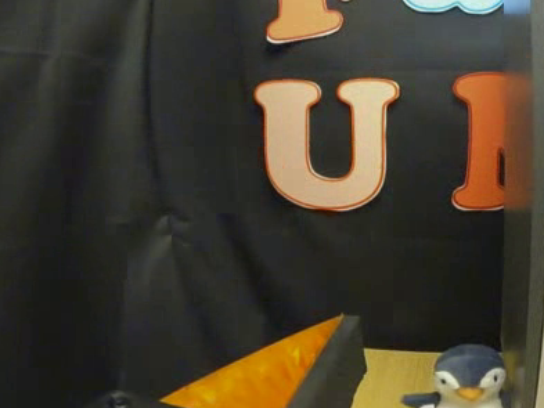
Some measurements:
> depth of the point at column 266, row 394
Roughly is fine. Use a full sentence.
The camera sees the point at column 266, row 394 at a depth of 12 centimetres.
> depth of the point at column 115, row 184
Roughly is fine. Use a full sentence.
The camera sees the point at column 115, row 184 at a depth of 106 centimetres.
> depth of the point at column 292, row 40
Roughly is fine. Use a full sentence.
The camera sees the point at column 292, row 40 at a depth of 97 centimetres.
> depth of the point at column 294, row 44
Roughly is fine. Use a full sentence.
The camera sees the point at column 294, row 44 at a depth of 97 centimetres.
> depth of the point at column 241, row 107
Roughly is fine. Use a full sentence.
The camera sees the point at column 241, row 107 at a depth of 105 centimetres.
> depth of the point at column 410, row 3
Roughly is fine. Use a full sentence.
The camera sees the point at column 410, row 3 at a depth of 84 centimetres.
